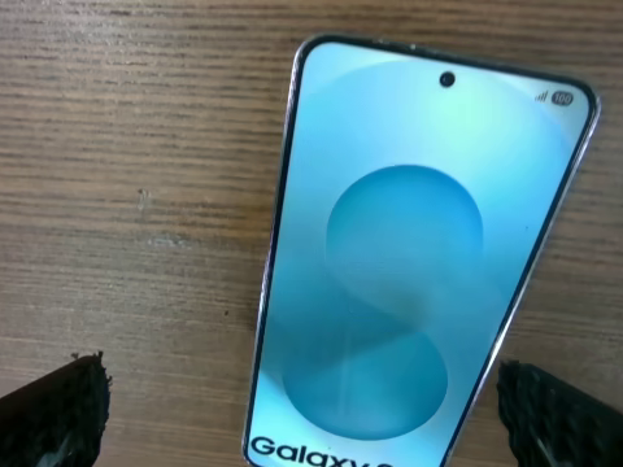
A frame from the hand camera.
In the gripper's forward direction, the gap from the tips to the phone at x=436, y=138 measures 1.2 inches.
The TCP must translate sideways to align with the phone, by 1.2 inches to the right.
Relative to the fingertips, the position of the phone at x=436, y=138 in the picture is higher.
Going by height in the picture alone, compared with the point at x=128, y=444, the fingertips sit higher.
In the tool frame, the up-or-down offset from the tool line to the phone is 1.9 inches up.
